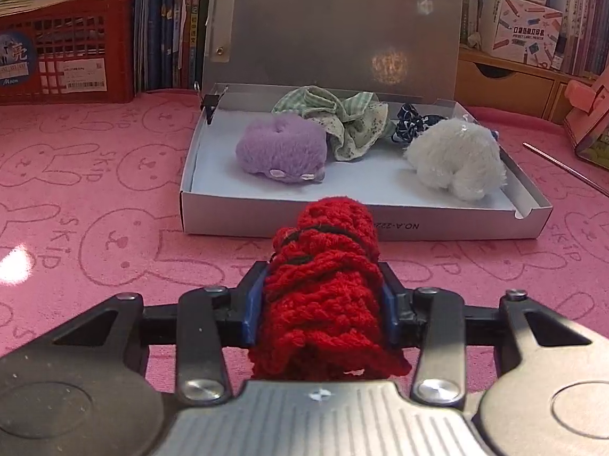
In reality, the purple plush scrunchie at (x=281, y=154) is 7 cm wide.
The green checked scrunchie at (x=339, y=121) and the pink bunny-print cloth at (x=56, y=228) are 27 cm apart.
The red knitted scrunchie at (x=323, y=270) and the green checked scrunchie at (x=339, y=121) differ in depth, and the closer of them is the red knitted scrunchie.
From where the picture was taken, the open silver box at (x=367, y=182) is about 35 cm away.
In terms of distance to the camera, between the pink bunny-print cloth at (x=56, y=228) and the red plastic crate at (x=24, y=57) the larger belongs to the red plastic crate.
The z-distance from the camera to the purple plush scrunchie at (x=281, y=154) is 33 cm.
